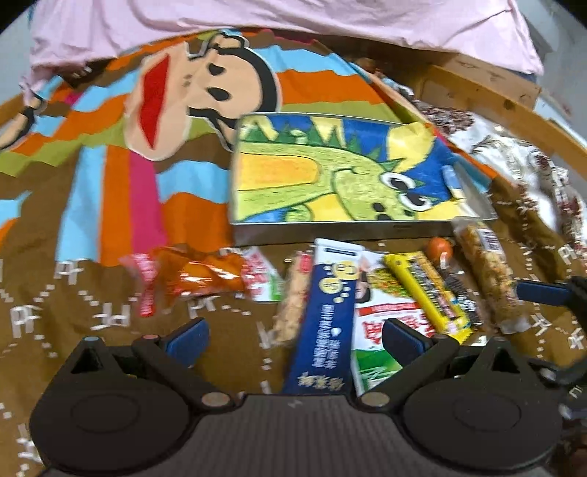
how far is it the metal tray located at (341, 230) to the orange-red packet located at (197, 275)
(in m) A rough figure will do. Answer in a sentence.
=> The 3D distance between the metal tray located at (341, 230) and the orange-red packet located at (197, 275) comes to 0.15 metres.
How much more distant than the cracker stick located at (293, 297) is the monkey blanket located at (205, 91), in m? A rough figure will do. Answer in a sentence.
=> Along the optical axis, the monkey blanket located at (205, 91) lies beyond the cracker stick located at (293, 297) by 0.17 metres.
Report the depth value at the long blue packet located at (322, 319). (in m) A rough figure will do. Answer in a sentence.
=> The long blue packet located at (322, 319) is at a depth of 0.19 metres.
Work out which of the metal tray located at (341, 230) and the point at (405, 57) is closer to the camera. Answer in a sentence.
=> Between the metal tray located at (341, 230) and the point at (405, 57), the one closer to the camera is the metal tray located at (341, 230).
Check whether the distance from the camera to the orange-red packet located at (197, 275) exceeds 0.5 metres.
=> No
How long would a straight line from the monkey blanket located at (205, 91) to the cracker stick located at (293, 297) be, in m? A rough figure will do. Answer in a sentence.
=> The distance of the monkey blanket located at (205, 91) from the cracker stick located at (293, 297) is about 0.39 metres.
